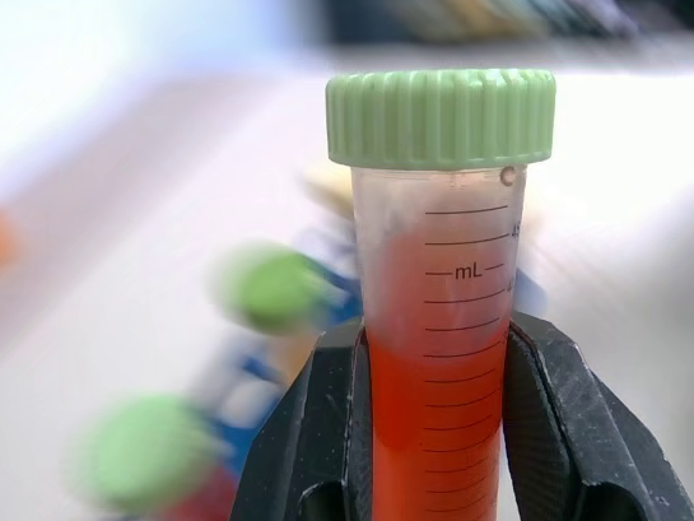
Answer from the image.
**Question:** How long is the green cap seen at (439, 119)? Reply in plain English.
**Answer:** 3.1 cm or so.

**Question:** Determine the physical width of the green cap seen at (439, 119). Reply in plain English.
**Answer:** I'd say 1.2 cm.

